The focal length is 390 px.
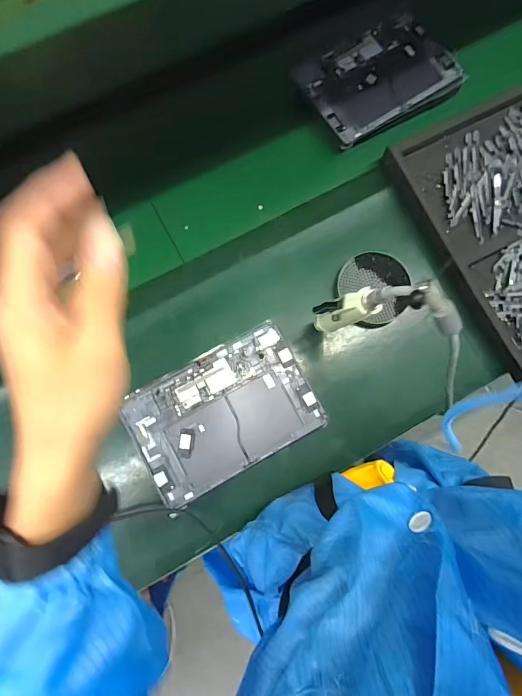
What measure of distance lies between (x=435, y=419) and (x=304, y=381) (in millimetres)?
754

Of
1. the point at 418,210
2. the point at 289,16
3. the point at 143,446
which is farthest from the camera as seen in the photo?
the point at 289,16

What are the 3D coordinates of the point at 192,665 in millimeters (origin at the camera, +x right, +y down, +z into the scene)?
(-201, 937, 1147)

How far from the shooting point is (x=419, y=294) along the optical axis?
328 mm

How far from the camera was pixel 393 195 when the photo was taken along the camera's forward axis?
641mm

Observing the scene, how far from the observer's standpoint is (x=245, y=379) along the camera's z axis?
568mm

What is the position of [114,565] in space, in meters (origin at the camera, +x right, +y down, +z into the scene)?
(-0.088, 0.132, 0.235)

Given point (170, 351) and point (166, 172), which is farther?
point (166, 172)

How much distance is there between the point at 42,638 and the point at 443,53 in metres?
0.927

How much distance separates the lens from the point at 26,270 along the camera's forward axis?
0.576 feet

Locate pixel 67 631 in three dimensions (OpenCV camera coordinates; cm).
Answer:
(-9.8, 14.4, 19.7)

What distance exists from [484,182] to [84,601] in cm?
74.6

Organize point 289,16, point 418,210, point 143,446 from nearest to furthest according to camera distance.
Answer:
point 143,446
point 418,210
point 289,16

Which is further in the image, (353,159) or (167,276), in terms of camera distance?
(353,159)

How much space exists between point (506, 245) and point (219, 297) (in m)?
0.465

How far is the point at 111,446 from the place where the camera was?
1.864 feet

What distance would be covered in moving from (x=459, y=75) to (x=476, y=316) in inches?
16.65

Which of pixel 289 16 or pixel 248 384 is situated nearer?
pixel 248 384

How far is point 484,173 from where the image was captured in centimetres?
64.2

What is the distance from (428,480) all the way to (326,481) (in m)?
0.118

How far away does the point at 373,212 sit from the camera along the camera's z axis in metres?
0.635

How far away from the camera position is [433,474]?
465 mm

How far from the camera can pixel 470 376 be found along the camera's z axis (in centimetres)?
61.9
